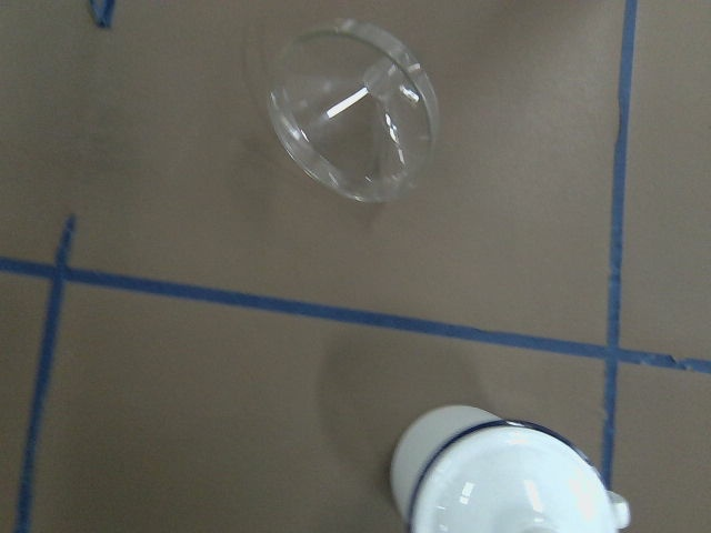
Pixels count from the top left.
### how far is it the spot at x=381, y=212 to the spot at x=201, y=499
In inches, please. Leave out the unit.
9.2

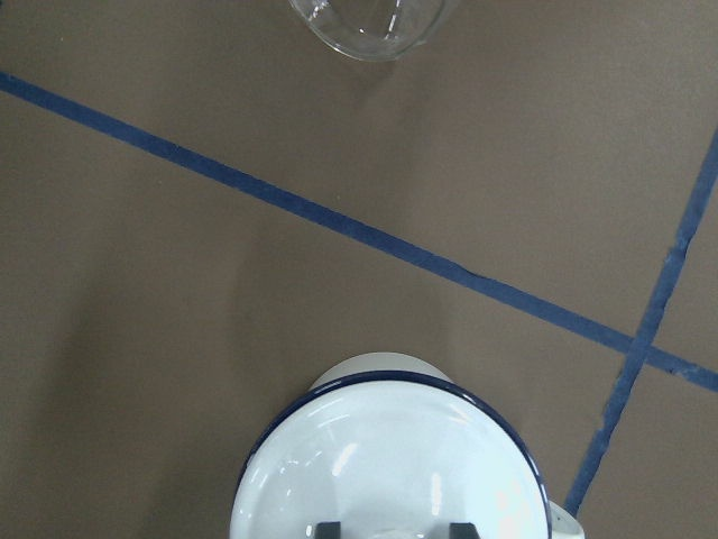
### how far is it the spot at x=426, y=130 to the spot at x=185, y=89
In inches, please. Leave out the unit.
5.1

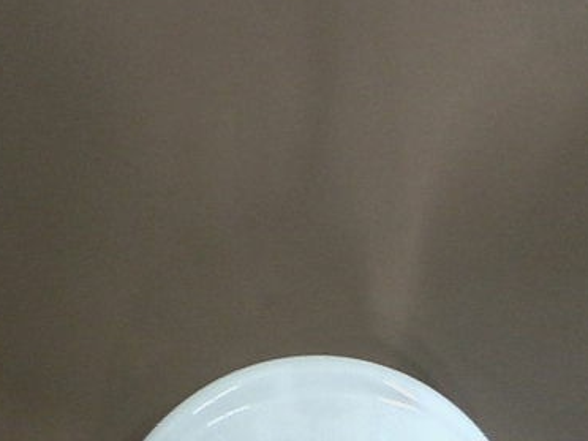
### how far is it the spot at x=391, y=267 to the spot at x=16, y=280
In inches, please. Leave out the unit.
3.8

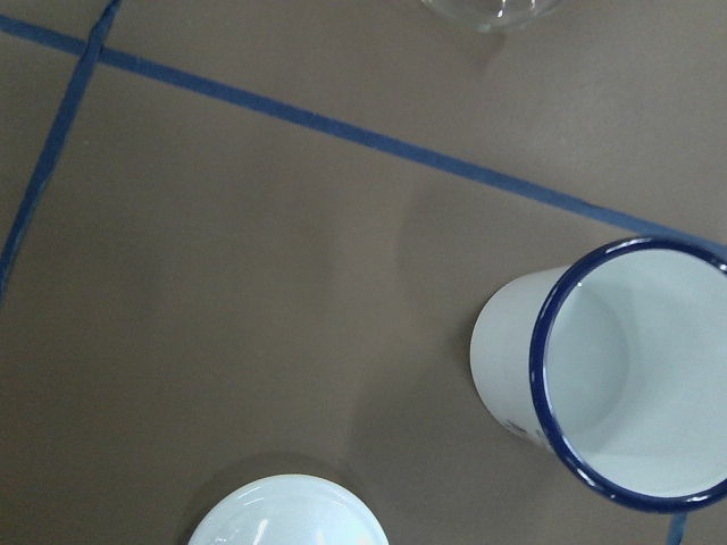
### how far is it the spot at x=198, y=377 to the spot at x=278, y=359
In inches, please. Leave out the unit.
1.7

